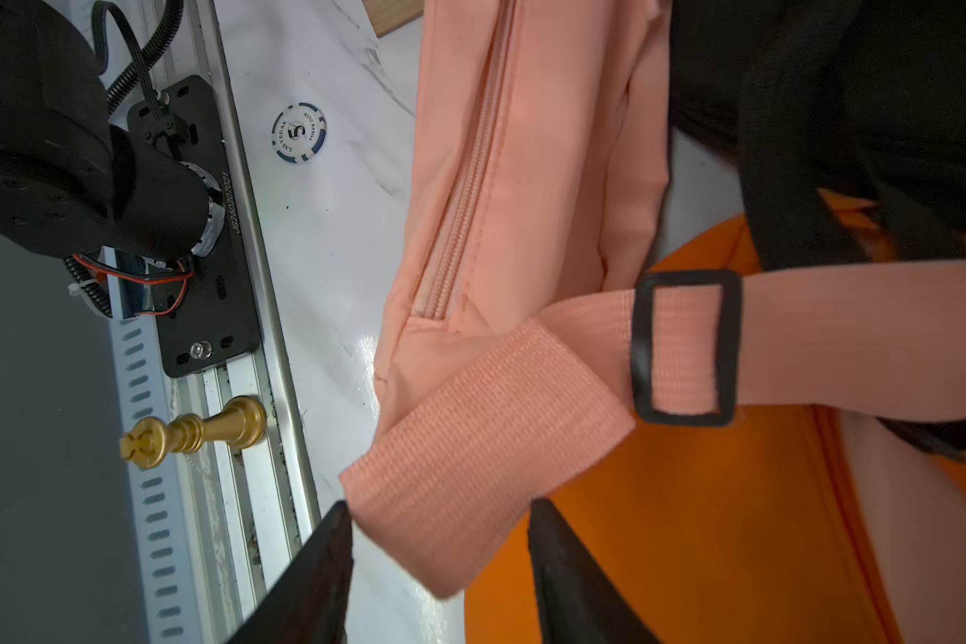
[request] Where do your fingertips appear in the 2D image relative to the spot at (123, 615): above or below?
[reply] above
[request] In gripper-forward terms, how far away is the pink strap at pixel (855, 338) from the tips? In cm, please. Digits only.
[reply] 2
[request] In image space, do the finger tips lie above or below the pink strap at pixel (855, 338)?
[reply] below
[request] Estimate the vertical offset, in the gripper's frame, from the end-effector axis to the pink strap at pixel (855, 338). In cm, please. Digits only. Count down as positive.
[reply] -4
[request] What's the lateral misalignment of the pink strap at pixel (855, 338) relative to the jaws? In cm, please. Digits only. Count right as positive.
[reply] 10
